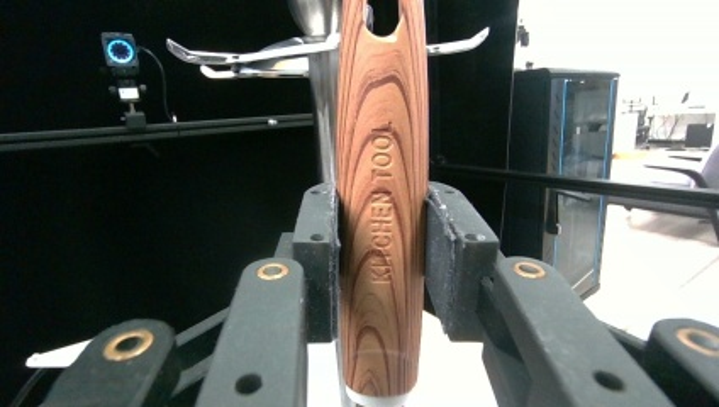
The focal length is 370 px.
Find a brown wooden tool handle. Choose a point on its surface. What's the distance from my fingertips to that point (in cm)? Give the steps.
Where the fingertips would meet: pixel (388, 224), depth ~ 11.2 cm
Brown wooden tool handle: pixel (382, 112), depth ~ 9.1 cm
Ahead = object depth - fingertip depth = 9.1 - 11.2 = -2.1 cm
Right of the fingertips ~ -0.3 cm
Down from the fingertips ~ -2.9 cm
Distance = sqrt(ahead**2 + right**2 + down**2) = sqrt((-2.1)**2 + (-0.3)**2 + (-2.9)**2) = 3.6 cm
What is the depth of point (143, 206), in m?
1.042
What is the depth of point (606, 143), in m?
1.609
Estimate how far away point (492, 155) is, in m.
1.332
